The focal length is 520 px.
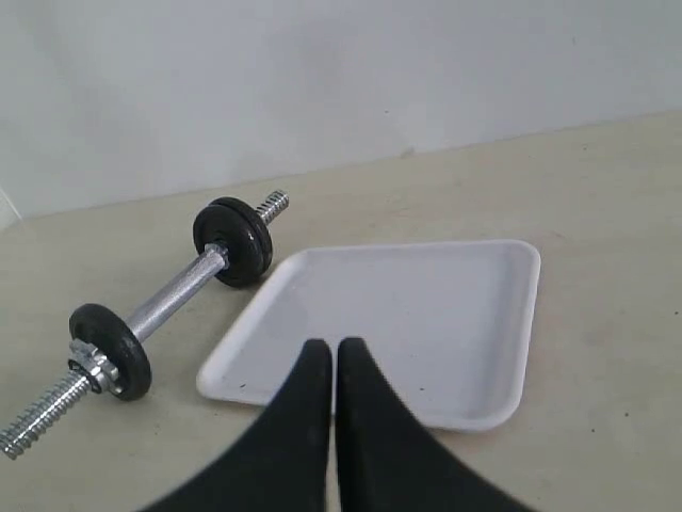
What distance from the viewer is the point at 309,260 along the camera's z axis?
0.555 metres

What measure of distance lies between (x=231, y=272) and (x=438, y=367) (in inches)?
10.03

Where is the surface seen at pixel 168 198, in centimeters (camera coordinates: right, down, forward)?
(-28.9, -5.9, 89.4)

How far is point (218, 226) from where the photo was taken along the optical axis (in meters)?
0.529

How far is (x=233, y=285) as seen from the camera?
55.6cm

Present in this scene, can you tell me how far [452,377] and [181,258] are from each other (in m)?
0.426

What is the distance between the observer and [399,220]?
0.567 m

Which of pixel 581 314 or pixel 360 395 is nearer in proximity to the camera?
pixel 360 395

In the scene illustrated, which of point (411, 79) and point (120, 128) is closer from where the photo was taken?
point (411, 79)

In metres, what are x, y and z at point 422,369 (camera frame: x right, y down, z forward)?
(0.059, 0.097, 0.375)

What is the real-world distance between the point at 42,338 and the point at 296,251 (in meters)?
0.315

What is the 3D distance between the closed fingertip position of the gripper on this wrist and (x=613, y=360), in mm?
274

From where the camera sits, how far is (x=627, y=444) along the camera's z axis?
282mm

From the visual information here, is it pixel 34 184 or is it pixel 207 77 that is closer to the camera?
pixel 207 77

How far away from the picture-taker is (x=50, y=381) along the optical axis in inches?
20.85

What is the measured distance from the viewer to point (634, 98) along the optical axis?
0.572 m

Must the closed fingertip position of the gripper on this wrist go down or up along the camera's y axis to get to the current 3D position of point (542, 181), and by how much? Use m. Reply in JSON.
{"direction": "up", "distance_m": 0.084}

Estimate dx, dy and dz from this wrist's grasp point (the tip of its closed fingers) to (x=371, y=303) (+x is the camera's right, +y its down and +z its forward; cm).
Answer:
(2.9, 2.9, 33.9)

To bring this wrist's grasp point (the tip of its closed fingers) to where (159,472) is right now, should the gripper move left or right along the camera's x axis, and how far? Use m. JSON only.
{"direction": "left", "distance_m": 0.128}

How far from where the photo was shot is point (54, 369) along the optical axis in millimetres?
548

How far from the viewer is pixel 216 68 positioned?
713 millimetres

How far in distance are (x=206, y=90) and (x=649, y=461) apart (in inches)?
26.07

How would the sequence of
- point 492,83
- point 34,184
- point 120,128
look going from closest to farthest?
1. point 492,83
2. point 120,128
3. point 34,184

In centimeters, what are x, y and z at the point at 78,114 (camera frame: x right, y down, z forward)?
(-41.6, -18.9, 84.4)

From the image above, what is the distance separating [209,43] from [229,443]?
0.517m

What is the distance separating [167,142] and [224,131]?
109 millimetres

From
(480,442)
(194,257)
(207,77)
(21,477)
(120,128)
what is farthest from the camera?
(120,128)
